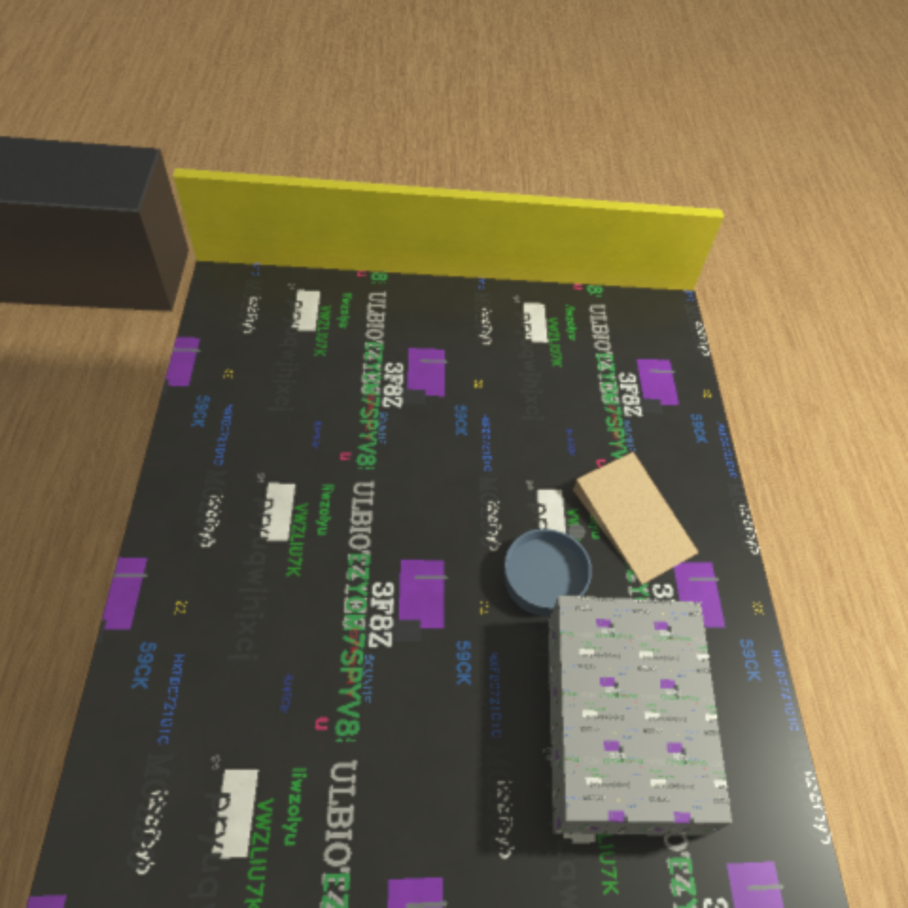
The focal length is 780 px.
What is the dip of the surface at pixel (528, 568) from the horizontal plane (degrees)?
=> 0
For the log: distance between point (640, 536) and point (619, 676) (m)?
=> 0.244
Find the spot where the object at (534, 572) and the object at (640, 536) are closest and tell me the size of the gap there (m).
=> 0.055
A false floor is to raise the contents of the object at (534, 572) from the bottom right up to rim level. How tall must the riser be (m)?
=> 0.023
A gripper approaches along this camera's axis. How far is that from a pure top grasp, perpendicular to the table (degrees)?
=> 34
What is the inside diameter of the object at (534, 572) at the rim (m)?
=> 0.110
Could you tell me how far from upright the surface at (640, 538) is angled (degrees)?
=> 80
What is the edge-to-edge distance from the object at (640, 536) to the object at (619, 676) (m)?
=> 0.059
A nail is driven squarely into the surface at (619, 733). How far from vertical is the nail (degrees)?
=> 0
